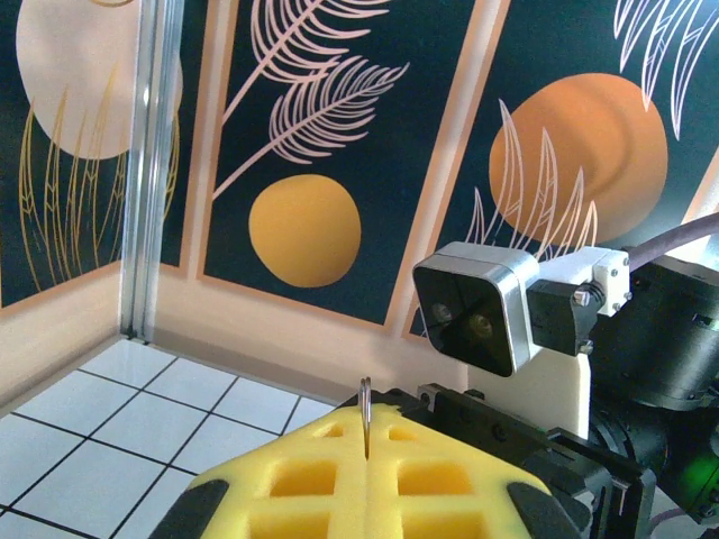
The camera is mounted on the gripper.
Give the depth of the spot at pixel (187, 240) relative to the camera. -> Its depth is about 0.719 meters.
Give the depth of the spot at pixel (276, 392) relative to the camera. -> Its depth is about 0.666 meters.
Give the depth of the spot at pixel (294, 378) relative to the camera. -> Its depth is about 0.761 meters.
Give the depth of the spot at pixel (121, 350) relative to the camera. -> Its depth is about 0.668 meters.
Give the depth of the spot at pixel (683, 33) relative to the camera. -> Its depth is about 0.535 meters.
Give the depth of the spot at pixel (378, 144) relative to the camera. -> Its depth is about 0.630 meters.
